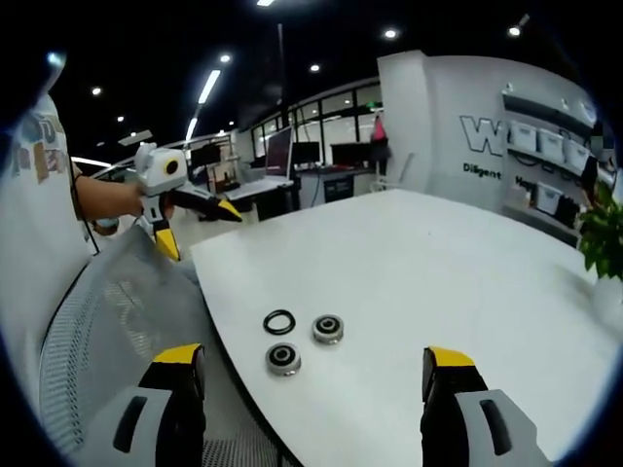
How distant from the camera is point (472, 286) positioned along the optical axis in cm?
31.2

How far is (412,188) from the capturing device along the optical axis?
2.078 meters

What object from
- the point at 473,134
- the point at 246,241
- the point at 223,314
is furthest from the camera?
the point at 473,134

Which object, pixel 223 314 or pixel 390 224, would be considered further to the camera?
pixel 390 224

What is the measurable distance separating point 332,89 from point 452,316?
3764 mm

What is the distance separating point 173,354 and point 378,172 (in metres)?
2.587

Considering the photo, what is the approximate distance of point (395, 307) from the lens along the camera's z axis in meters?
0.298

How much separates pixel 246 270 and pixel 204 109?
4033mm

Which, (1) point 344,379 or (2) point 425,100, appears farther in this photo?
(2) point 425,100

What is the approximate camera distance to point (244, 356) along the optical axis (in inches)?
9.12

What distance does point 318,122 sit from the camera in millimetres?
3500

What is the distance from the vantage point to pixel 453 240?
49.4 centimetres

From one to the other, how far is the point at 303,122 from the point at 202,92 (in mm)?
2238

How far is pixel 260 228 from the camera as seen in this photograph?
26.30 inches

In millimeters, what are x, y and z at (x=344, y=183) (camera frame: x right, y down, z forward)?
(338, -716, 2222)

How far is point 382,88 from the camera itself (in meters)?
1.883

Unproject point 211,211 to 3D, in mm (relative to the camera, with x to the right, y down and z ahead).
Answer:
(-167, -58, 304)
